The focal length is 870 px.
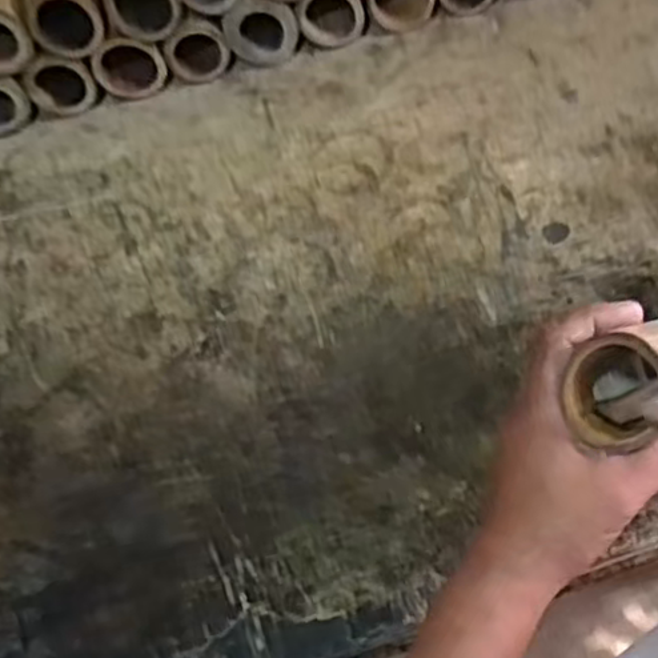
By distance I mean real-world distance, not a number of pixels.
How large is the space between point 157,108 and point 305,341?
27.7cm

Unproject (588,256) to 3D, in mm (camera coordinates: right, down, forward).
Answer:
(187, -52, 629)

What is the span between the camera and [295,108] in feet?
2.558

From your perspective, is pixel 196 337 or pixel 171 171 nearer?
pixel 196 337

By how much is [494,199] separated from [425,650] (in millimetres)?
384

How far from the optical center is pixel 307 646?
0.517 metres

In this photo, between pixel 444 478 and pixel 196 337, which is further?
pixel 196 337

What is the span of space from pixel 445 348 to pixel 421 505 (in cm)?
12.0

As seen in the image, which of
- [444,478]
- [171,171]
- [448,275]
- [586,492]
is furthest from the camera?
[171,171]

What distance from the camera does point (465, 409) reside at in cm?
58.6

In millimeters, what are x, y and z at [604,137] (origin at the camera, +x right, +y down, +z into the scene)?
(216, -147, 693)

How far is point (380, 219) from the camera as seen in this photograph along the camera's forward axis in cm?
69.1

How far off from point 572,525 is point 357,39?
1.776 ft

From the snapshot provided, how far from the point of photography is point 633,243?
0.626 meters

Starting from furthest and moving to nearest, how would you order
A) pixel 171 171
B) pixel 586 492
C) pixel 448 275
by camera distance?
pixel 171 171 → pixel 448 275 → pixel 586 492

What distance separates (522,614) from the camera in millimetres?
393

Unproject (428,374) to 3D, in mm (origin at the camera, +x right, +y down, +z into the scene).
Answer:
(69, 32, 605)

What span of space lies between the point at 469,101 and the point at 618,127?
0.124 m

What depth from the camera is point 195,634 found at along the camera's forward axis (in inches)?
21.17

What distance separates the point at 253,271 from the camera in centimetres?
68.8

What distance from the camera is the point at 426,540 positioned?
53.4 cm

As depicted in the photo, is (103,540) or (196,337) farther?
(196,337)

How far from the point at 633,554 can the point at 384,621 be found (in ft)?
0.522
